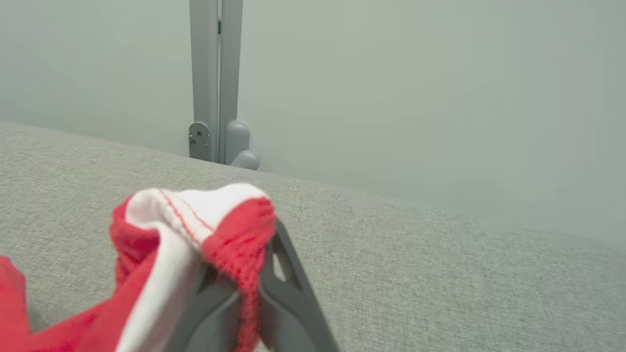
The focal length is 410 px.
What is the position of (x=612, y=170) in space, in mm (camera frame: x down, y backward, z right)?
(-6, -617, 390)

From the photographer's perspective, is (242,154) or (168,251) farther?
(242,154)

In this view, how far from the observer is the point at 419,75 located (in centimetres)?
58.1

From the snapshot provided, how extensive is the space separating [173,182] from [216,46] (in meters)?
0.331

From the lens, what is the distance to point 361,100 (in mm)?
609

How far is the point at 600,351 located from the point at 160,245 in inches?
10.46

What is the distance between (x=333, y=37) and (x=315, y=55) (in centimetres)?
3.4

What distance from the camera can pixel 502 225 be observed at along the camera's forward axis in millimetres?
347

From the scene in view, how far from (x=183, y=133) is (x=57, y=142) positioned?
1.062ft

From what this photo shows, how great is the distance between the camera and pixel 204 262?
86 mm

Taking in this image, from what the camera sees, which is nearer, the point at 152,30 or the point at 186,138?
the point at 152,30

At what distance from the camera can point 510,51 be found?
1.810 feet

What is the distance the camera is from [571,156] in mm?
614

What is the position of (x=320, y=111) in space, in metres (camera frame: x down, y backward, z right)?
(-0.093, -0.627, 0.009)

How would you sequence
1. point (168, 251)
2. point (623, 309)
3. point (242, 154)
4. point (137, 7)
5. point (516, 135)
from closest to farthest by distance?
point (168, 251)
point (623, 309)
point (137, 7)
point (516, 135)
point (242, 154)

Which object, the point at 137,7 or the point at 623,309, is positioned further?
the point at 137,7

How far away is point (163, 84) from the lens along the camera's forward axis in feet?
2.012

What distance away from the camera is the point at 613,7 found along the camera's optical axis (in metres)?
0.515

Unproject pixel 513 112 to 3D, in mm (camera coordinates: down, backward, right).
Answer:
(-80, -593, 255)

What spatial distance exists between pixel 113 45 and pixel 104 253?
1.526 ft

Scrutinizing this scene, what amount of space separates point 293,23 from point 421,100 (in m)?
0.201

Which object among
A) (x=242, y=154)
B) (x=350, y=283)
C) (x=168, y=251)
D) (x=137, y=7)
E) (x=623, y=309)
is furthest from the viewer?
(x=242, y=154)

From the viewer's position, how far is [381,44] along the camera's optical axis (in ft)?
1.851
